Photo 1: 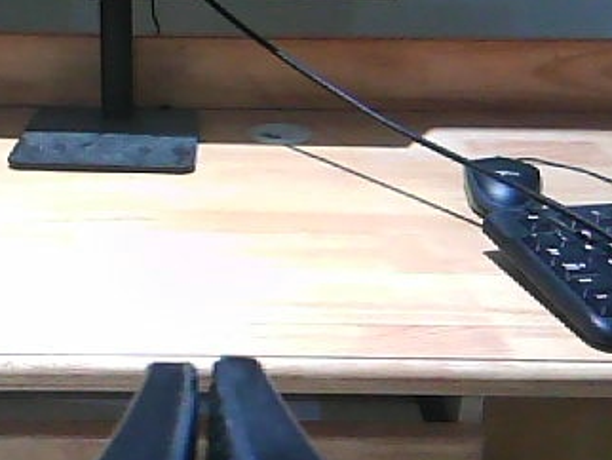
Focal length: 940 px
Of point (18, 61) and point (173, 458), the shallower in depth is point (173, 458).
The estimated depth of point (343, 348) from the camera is 585 millimeters.
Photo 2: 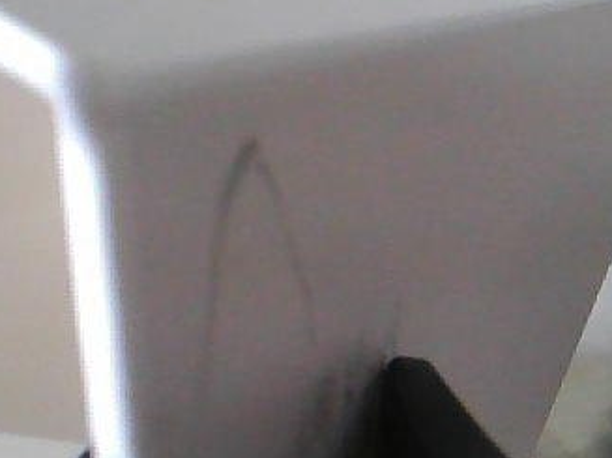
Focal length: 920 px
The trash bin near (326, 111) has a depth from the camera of 81 millimeters.
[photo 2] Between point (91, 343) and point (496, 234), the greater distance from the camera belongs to point (496, 234).
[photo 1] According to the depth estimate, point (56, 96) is 998 millimeters from the camera.
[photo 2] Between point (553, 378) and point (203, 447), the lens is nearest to point (203, 447).
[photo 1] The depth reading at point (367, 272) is 680 millimeters.
